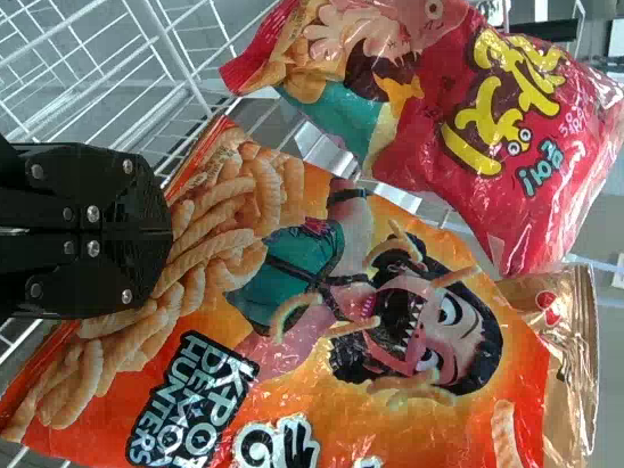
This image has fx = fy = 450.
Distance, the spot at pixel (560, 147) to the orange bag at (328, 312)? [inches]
Somewhere around 5.8 in.
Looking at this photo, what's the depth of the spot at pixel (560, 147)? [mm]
About 219 mm from the camera.
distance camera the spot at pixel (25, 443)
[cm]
Close to 16.7 cm.
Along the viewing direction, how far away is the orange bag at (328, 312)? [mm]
Approximately 172 mm.
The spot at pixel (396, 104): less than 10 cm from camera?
no
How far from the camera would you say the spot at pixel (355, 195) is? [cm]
Around 19.5 cm.
